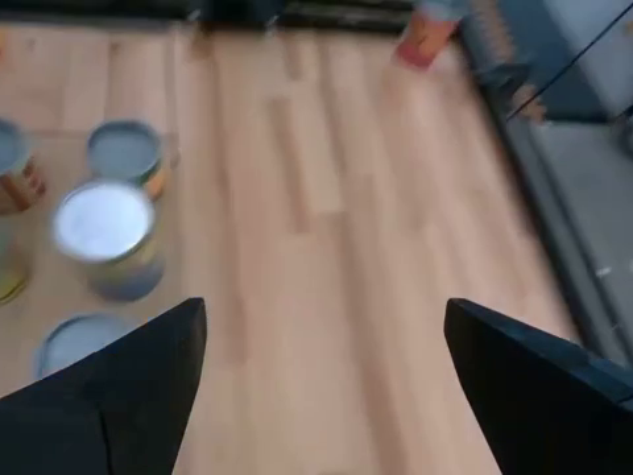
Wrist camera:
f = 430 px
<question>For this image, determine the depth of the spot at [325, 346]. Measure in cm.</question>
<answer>Approximately 43.4 centimeters.</answer>
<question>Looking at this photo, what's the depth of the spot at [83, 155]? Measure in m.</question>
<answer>Approximately 0.456 meters.</answer>
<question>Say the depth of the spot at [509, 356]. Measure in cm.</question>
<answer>It's 8.6 centimeters away.</answer>
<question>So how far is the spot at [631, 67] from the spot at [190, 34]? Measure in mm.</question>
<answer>2656 millimeters or so.</answer>
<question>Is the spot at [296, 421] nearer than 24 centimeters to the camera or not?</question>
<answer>Nope</answer>
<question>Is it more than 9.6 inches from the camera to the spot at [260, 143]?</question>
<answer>Yep</answer>
